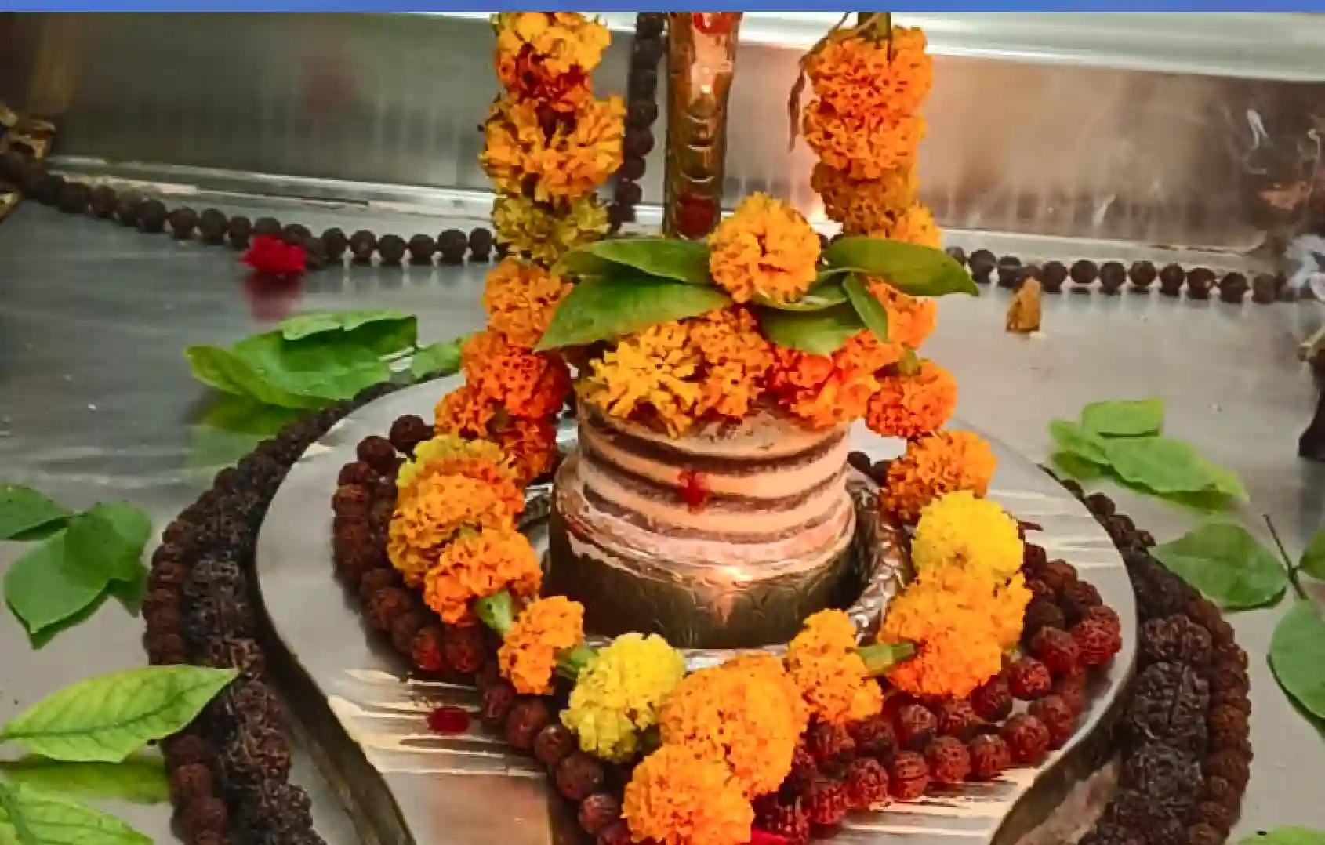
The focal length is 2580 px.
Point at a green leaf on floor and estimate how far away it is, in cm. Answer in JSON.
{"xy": [1226, 566], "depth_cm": 119.0}
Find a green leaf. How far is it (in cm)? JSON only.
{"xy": [624, 307], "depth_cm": 95.2}
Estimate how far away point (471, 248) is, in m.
1.484
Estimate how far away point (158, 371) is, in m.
1.331
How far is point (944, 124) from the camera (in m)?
1.493
